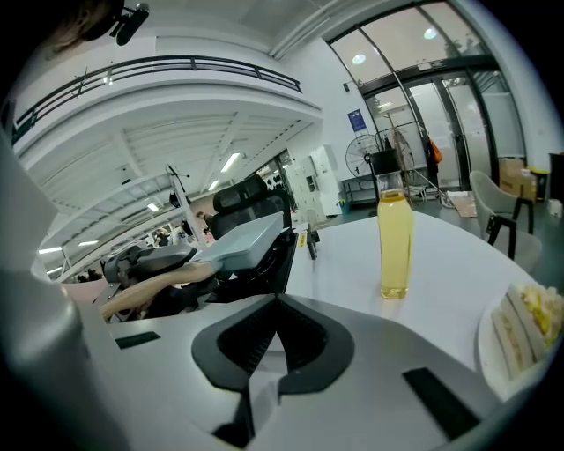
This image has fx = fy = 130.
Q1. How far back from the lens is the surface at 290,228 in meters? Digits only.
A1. 0.32

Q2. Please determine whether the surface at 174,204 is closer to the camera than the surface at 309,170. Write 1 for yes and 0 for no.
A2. 1

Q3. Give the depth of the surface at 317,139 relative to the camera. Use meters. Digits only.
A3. 2.99

